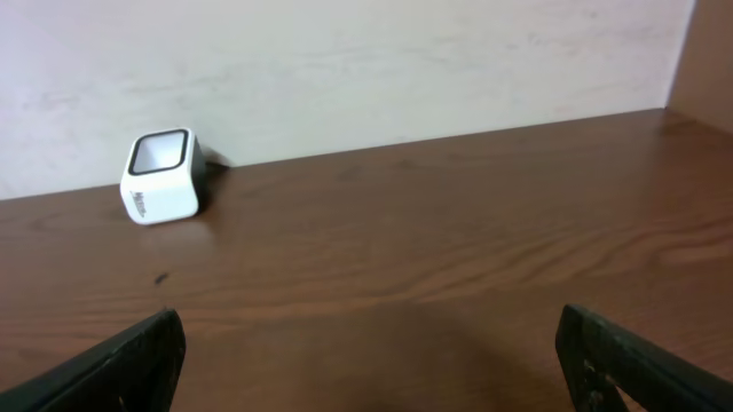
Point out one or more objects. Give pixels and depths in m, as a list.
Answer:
- white scanner (160, 175): 0.463 m

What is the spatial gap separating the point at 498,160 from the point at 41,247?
2.001 ft

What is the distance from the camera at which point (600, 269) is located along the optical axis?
0.325m

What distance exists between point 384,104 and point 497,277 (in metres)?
0.341

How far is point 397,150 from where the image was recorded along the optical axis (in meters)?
0.592

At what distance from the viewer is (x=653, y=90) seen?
59.7 centimetres

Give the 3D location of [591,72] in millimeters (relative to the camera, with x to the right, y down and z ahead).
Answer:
(356, -205, 574)

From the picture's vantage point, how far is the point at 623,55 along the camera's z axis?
0.564 m

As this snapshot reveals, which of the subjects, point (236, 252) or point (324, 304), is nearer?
point (324, 304)

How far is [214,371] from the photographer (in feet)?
0.926

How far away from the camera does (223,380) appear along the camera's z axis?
0.274 meters

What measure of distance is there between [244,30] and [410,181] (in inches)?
12.18

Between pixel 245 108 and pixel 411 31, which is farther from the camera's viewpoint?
pixel 245 108

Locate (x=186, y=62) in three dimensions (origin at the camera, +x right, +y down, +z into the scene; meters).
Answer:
(-0.252, -0.202, 0.525)

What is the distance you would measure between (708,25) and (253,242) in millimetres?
691

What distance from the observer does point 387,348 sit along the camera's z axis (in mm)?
282

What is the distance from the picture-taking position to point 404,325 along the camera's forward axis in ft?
0.978

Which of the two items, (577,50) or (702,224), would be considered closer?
(702,224)
